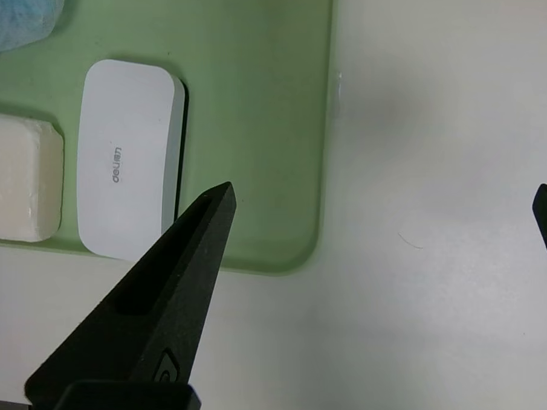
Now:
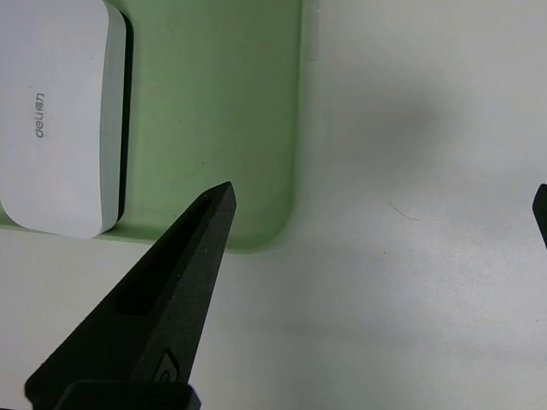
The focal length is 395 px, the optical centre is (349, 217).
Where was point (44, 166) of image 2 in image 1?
[116, 204]
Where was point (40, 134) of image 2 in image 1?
[116, 180]
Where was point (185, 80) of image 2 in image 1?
[229, 133]
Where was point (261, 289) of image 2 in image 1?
[289, 306]
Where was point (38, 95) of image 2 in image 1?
[117, 148]
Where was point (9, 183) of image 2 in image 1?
[87, 218]
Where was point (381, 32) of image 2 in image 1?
[390, 95]
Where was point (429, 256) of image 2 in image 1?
[431, 278]
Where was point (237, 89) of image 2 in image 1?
[273, 141]
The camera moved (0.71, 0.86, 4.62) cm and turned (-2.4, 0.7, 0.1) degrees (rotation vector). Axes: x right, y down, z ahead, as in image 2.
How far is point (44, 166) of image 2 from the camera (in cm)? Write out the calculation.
Match in image 1: (116, 204)
Lens distortion: small
With the camera's turn undone = (116, 204) rotated by (2.4, -0.7, -0.1) degrees = (109, 188)
Disparity in x = 109 - 44 = 65 px
Pixels from centre = 109 - 349 = -240 px
Depth = (focal length × move right - pixels from centre × move ahead) / disparity = (395 × 0.71 - (-240) × 4.62) / 65 = (280.45 - (-1108.8)) / 65 = 1389.25 / 65 = 21.4 cm
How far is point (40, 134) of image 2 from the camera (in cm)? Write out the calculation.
Match in image 1: (116, 180)
Lens distortion: small
With the camera's turn undone = (116, 180) rotated by (2.4, -0.7, -0.1) degrees = (108, 163)
Disparity in x = 108 - 40 = 68 px
Pixels from centre = 108 - 349 = -241 px
Depth = (focal length × move right - pixels from centre × move ahead) / disparity = (395 × 0.71 - (-241) × 4.62) / 68 = (280.45 - (-1113.42)) / 68 = 1393.87 / 68 = 20.5 cm
